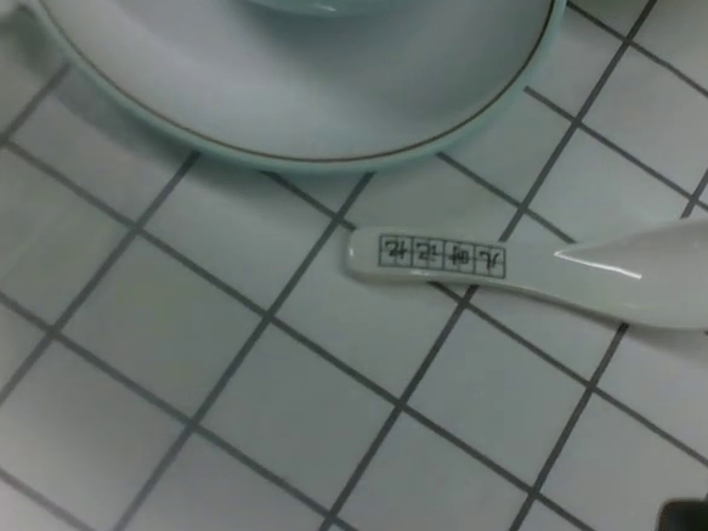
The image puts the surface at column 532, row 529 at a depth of 31.4 centimetres.
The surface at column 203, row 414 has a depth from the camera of 30.9 centimetres.
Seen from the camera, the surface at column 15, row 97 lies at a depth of 33.0 centimetres.
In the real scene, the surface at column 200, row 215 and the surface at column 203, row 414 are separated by 6.0 centimetres, point to point.
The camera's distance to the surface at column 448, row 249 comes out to 32.9 centimetres.
